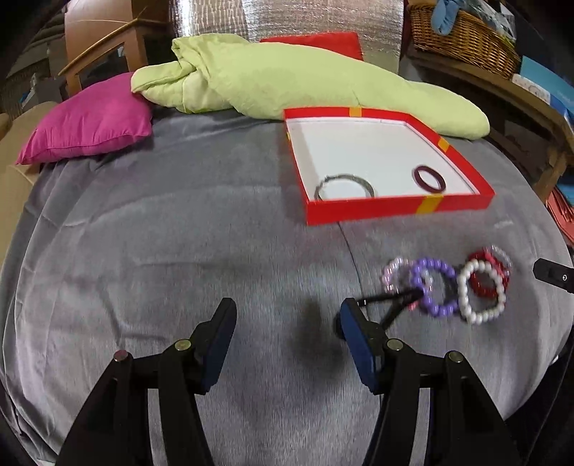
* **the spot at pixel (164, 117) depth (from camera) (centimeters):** 38.9
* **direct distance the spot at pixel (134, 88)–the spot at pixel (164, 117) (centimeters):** 11.2
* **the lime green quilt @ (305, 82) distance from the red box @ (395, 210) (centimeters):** 30.0
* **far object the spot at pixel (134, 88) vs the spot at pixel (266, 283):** spot at pixel (134, 88)
